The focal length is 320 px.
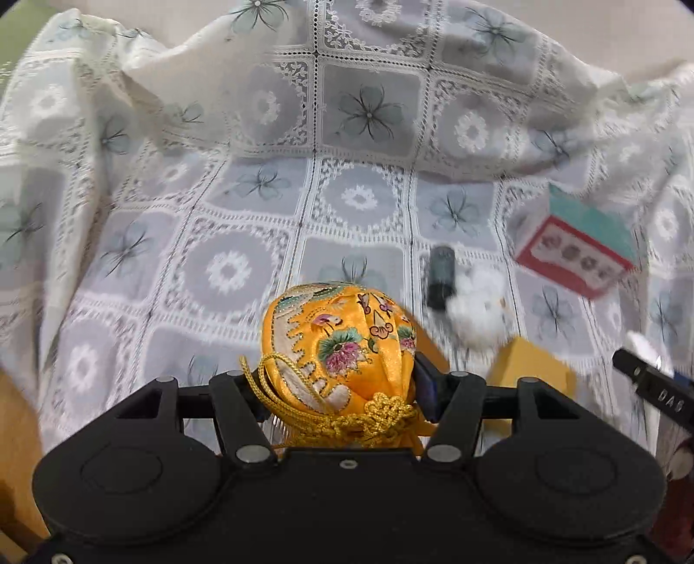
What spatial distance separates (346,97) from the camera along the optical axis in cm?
30.7

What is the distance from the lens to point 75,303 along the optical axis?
23.2cm

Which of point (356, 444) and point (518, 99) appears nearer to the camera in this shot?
point (356, 444)

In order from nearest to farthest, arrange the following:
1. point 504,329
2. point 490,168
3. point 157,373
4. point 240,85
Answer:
point 157,373
point 504,329
point 240,85
point 490,168

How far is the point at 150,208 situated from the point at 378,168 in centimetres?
28.3

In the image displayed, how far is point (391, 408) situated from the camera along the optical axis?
10.5cm

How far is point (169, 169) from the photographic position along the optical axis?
1.156ft

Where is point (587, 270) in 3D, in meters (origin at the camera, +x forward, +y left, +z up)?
(0.314, -0.286, 0.016)

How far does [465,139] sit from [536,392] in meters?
0.330

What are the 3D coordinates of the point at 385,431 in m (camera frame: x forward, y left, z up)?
(0.101, -0.012, -0.050)

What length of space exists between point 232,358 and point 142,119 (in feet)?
1.047

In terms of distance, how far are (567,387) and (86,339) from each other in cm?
44.7

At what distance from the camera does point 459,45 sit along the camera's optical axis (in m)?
0.253

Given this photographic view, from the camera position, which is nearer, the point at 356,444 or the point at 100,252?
the point at 356,444

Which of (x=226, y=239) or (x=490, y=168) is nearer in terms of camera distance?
(x=226, y=239)

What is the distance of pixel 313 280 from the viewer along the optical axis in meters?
0.309

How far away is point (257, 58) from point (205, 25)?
0.079m

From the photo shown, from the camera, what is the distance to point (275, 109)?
0.325 m

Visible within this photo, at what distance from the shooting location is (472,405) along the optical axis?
3.15 inches

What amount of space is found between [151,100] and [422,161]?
1.133ft

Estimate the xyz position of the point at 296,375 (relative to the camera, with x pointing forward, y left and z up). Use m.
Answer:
(0.108, 0.019, -0.032)

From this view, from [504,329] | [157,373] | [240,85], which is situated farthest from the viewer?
[240,85]

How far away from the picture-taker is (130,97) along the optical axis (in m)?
0.277
